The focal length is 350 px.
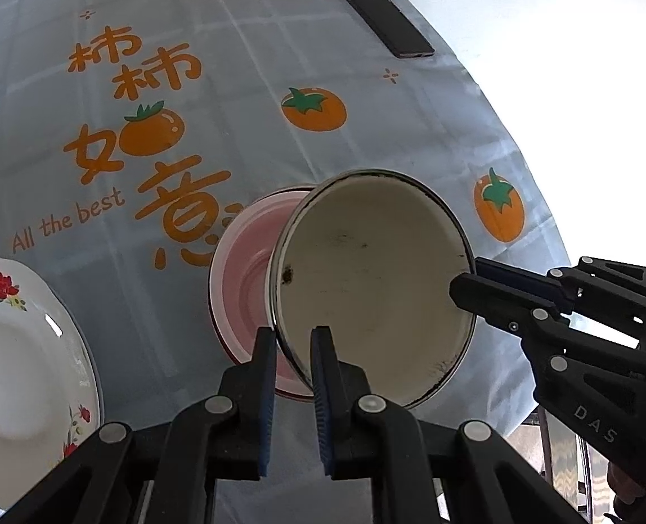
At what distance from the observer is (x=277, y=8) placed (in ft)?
1.07

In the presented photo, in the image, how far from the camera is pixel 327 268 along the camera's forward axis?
7.30 inches

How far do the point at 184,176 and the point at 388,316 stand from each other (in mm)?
182

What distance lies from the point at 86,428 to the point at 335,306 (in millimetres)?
164

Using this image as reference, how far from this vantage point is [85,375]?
15.7 cm

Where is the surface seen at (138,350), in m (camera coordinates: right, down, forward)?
(-0.125, 0.063, 0.208)

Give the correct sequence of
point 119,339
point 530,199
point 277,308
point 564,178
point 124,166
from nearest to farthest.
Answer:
point 277,308
point 119,339
point 124,166
point 530,199
point 564,178

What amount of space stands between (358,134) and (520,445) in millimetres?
1557

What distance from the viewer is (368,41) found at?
0.35 meters

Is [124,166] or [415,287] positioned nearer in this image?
[415,287]

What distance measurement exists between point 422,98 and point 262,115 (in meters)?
0.19

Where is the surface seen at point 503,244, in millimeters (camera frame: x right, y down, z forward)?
(196, -17, 338)

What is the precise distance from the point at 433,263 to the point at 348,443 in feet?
0.41

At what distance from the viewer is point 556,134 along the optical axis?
1261 mm

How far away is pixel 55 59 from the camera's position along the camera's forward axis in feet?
0.75

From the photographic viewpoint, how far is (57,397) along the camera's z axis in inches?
6.85

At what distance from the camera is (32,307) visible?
0.528 ft

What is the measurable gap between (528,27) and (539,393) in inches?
66.78

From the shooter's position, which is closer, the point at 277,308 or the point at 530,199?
the point at 277,308

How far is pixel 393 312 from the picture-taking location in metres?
0.18

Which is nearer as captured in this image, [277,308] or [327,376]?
[327,376]

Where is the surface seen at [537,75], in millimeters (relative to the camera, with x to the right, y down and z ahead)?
(1012, -828, 1190)

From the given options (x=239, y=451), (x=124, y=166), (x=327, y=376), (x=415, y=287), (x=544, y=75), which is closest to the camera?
(x=239, y=451)
